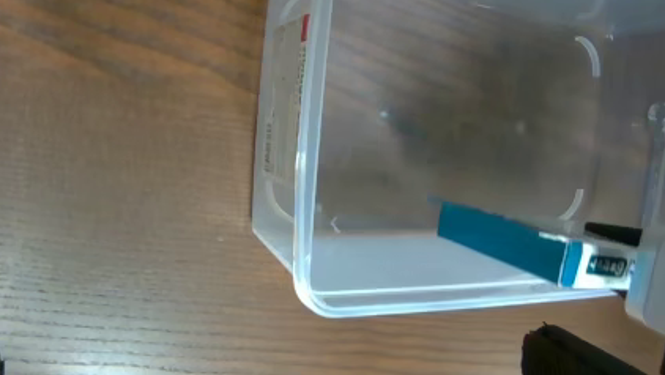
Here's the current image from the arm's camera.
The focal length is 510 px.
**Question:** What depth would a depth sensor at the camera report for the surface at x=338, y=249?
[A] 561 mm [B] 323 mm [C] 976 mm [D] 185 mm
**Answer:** B

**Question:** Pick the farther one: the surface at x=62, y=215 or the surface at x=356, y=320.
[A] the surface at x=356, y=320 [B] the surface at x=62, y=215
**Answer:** A

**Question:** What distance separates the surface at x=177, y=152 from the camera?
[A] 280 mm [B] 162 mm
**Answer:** A

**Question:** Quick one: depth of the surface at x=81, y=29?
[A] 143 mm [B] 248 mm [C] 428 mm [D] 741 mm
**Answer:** B

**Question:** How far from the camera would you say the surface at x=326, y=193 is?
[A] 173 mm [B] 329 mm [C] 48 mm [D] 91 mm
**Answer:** B

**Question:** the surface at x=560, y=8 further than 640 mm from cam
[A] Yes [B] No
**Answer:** B

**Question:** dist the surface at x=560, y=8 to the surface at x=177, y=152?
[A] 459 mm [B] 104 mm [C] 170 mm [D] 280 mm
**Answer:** D

